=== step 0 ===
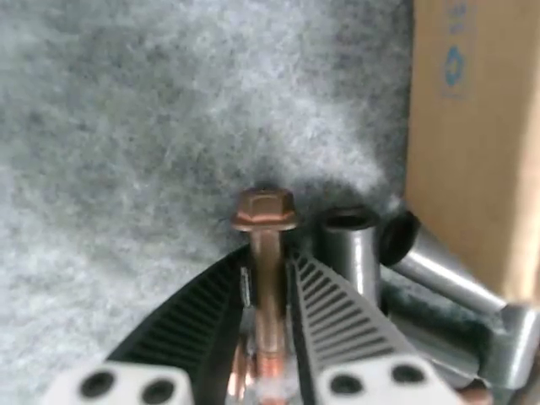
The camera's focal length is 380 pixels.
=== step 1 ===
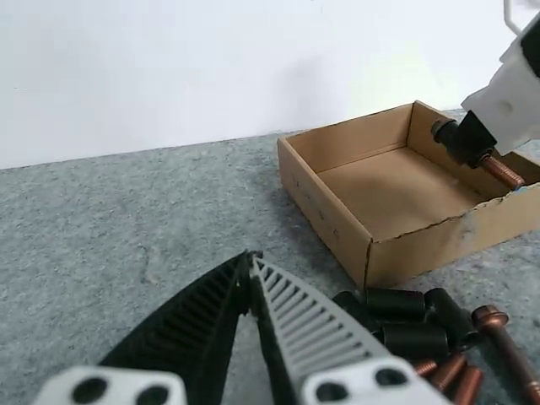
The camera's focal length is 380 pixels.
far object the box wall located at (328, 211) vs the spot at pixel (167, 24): The spot at pixel (167, 24)
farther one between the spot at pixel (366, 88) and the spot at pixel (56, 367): The spot at pixel (366, 88)
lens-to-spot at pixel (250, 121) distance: 461 mm
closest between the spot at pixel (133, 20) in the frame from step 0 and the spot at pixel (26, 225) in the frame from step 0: The spot at pixel (133, 20) in the frame from step 0
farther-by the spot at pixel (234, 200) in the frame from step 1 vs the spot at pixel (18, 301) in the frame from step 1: 76 mm
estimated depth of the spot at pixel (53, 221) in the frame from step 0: 142 mm
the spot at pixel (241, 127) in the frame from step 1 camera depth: 464 mm
